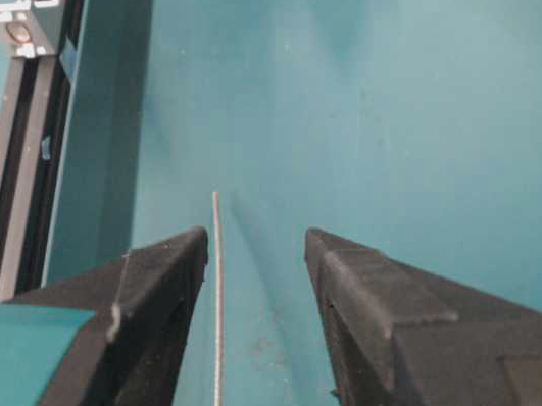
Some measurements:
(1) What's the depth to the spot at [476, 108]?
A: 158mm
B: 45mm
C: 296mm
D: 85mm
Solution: C: 296mm
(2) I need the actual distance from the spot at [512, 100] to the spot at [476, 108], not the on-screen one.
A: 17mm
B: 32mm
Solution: A: 17mm
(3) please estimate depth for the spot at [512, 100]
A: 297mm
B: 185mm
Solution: A: 297mm
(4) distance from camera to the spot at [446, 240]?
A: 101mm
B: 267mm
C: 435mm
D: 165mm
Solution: B: 267mm
